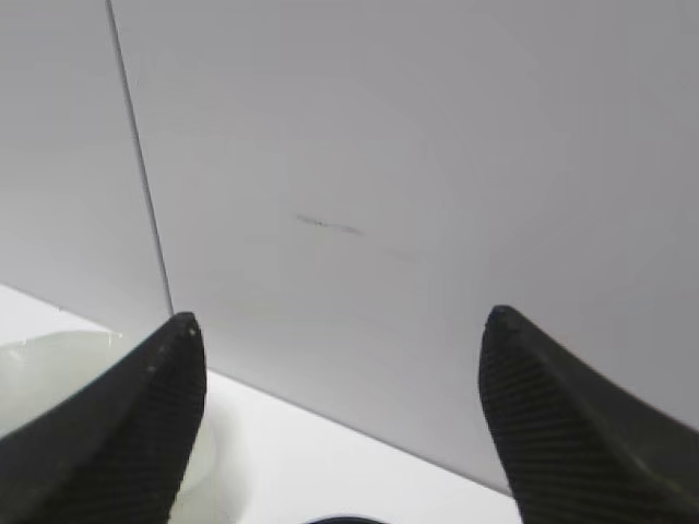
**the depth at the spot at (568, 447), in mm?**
82 millimeters

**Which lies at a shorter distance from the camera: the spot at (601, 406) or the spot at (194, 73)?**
the spot at (601, 406)

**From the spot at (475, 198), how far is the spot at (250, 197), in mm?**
130 millimeters

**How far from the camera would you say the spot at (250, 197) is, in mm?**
306 millimeters

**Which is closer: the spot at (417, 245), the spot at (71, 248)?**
the spot at (417, 245)

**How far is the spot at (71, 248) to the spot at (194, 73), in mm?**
208 millimeters

